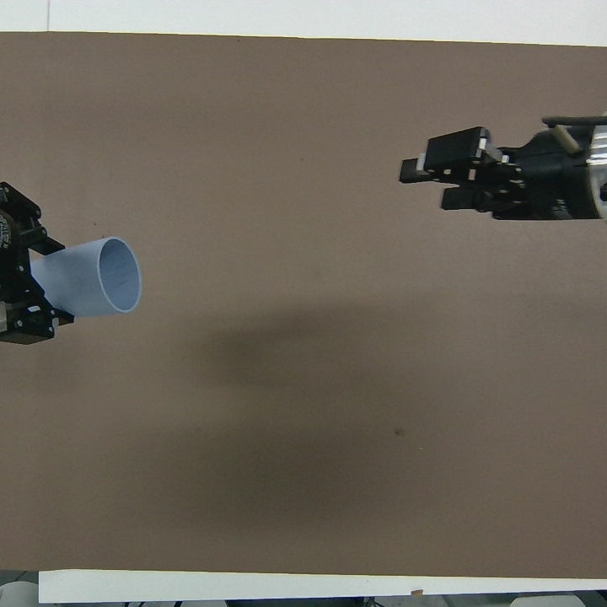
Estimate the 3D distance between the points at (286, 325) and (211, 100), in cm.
36.4
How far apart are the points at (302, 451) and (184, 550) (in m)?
0.217
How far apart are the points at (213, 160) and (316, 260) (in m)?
0.220
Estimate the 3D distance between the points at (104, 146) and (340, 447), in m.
0.575
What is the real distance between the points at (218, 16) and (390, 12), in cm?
26.6
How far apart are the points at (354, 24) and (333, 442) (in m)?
0.637
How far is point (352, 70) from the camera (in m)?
0.883
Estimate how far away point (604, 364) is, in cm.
84.6
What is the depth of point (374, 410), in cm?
84.3
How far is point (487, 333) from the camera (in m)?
0.848
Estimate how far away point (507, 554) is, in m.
0.820
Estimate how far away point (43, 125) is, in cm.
87.4
